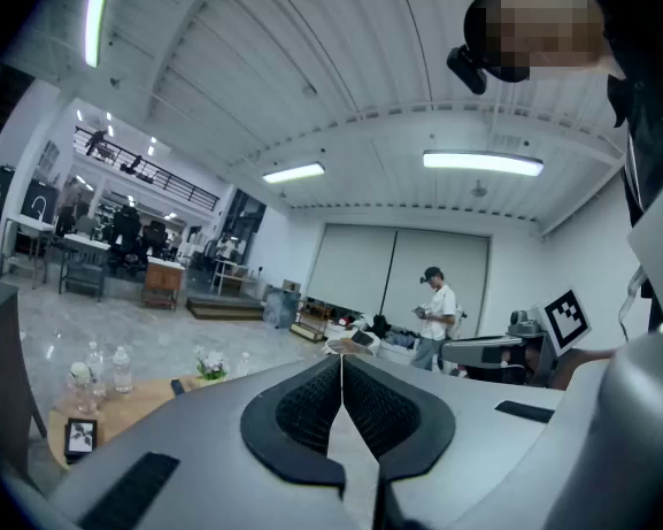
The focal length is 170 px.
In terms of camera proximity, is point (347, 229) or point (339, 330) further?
point (347, 229)

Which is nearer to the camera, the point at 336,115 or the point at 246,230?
the point at 336,115

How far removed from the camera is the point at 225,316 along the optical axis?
9.643ft

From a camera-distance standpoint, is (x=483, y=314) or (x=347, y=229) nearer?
(x=483, y=314)

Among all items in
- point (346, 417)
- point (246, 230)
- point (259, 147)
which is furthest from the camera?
point (246, 230)

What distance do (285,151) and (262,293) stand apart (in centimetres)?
356.6

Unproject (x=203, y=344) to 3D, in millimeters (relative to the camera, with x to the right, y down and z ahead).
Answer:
(-1637, 1000, 1825)

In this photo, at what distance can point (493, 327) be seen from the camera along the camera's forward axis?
6.595ft

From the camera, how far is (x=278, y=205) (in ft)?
14.216

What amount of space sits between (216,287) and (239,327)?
74.11 inches

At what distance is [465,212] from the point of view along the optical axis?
2.573m

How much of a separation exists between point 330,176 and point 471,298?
320.7 centimetres

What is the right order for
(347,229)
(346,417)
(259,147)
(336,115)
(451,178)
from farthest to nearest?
(347,229) → (259,147) → (451,178) → (336,115) → (346,417)

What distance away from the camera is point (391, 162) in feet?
6.975

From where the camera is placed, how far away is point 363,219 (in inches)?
141.76

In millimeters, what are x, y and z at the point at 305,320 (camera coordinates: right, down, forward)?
(-583, 1209, 3682)

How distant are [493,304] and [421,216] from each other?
197.9cm

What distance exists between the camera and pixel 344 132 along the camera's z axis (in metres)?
1.719

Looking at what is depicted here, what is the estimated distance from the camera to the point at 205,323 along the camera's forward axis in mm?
2434

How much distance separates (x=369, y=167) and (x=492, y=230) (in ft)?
7.693

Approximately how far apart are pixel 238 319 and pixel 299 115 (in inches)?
139.06

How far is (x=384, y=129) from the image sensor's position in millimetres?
1507

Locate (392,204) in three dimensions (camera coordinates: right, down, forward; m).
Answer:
(1.175, -1.192, 3.175)
